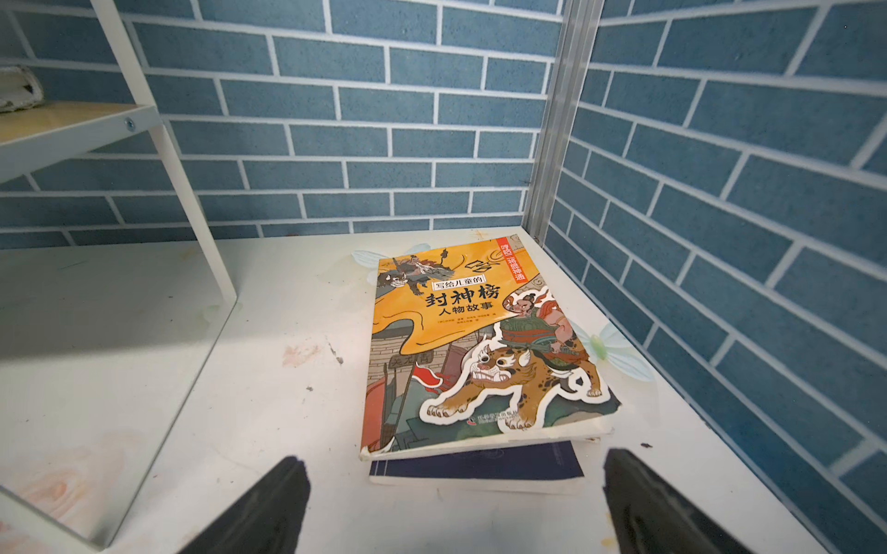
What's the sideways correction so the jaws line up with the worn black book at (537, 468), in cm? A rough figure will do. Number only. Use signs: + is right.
6

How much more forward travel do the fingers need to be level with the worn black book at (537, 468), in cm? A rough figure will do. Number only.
7

